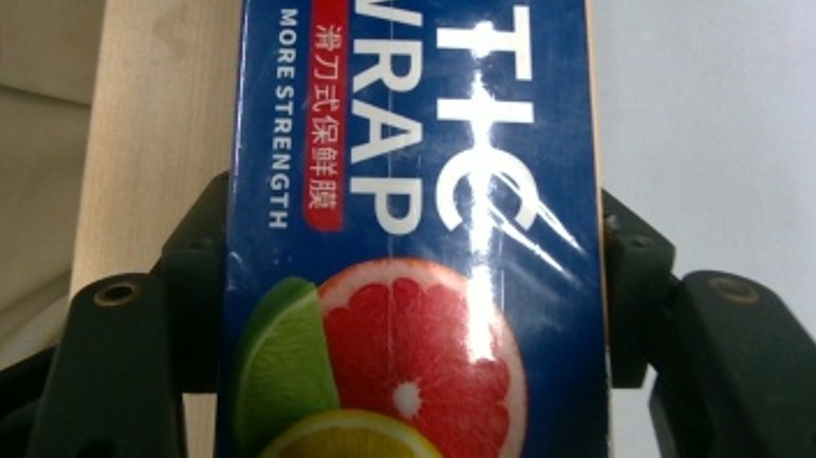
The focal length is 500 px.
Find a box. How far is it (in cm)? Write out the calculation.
Location: (414, 186)
Opposite edges: (232, 185), (595, 185)
Size in the image = 595 − 232 = 363 px
Actual size ≈ 5.0 cm
Depth = focal length × actual size / size in the image = 500 × 5.0 / 363 = 6.9 cm
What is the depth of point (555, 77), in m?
0.070
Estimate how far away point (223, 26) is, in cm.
17.9
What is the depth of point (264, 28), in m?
0.070
